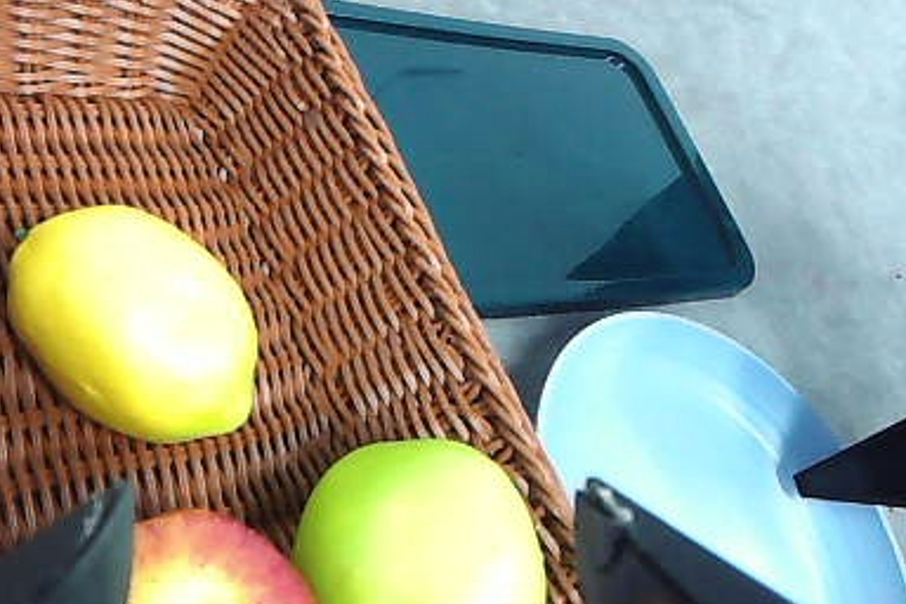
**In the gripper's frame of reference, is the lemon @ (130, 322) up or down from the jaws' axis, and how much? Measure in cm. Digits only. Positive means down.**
3.4

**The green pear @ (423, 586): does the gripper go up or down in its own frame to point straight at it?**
down

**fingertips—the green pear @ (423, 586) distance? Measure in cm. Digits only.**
14.5

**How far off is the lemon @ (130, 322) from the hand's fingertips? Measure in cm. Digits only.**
17.5

